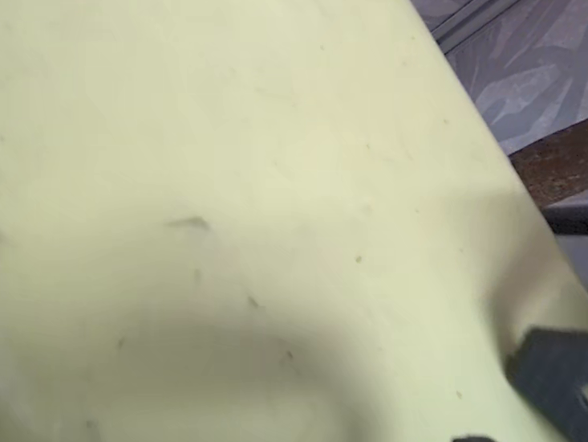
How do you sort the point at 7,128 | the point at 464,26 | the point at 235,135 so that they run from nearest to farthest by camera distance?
1. the point at 7,128
2. the point at 235,135
3. the point at 464,26

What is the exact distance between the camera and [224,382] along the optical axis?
10.3 cm

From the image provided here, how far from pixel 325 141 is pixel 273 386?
0.200ft

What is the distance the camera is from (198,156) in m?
0.116

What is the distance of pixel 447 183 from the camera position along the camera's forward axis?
0.176 m

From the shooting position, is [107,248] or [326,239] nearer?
[107,248]

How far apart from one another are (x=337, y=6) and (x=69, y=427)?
137 mm

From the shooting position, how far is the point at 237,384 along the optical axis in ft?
0.345

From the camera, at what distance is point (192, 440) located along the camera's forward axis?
9.6 centimetres

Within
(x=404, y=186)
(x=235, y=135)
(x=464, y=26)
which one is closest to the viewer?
(x=235, y=135)

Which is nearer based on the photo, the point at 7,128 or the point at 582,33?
the point at 7,128

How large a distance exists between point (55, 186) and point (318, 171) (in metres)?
0.067

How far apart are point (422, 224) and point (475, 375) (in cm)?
3.7

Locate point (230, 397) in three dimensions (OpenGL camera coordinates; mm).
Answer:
(-13, -30, -103)

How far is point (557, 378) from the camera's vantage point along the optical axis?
0.512 feet

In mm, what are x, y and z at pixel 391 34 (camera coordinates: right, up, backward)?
(31, 59, -185)

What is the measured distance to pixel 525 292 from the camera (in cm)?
18.4

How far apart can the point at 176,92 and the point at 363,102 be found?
2.51 inches

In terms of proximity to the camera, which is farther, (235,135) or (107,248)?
(235,135)

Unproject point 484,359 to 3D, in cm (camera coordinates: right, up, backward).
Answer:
(4.7, -3.3, -15.8)

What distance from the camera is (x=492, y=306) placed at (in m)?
0.169

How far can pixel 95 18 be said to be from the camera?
110 mm

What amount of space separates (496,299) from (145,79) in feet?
0.383
